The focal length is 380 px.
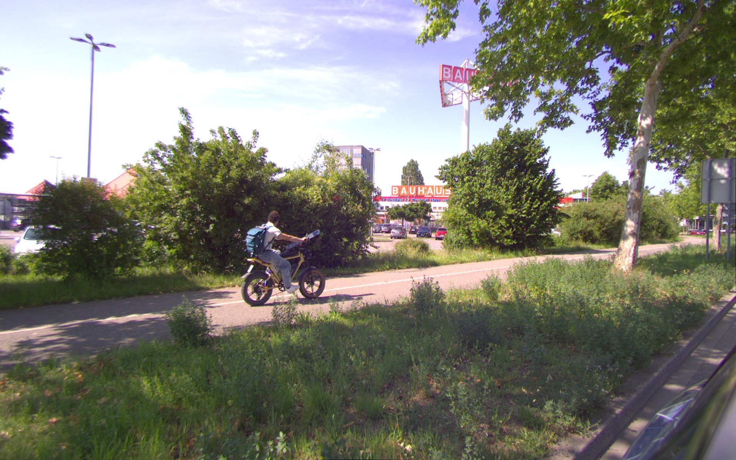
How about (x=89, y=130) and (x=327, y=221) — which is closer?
(x=327, y=221)

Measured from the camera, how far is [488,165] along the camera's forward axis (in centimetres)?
2100

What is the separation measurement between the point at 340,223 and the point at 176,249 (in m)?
4.73

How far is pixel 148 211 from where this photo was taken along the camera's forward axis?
33.0ft

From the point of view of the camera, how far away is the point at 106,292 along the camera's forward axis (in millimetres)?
7470

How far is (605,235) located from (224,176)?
26.6 metres

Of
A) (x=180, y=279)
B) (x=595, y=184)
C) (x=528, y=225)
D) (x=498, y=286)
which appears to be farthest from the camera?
(x=595, y=184)

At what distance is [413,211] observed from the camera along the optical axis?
52.1m

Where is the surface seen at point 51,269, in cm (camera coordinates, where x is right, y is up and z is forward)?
(-659, -90, 805)

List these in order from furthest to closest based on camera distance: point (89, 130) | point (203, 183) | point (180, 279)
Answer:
point (89, 130) > point (203, 183) > point (180, 279)

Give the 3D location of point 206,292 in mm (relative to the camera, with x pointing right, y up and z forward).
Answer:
(-3303, -1355, 8013)

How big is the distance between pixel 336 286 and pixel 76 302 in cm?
498

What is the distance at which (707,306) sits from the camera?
5.91 meters

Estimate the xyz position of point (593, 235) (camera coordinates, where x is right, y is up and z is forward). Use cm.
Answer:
(1567, -65, 2588)

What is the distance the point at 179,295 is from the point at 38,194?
12.7 ft

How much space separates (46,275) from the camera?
807cm

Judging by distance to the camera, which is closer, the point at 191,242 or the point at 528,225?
the point at 191,242

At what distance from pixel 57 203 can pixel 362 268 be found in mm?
7676

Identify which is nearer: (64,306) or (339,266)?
(64,306)

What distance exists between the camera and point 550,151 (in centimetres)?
2014

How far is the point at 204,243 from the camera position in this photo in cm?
1016

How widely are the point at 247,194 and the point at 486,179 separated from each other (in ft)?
46.3

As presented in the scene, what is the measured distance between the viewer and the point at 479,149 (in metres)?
21.3
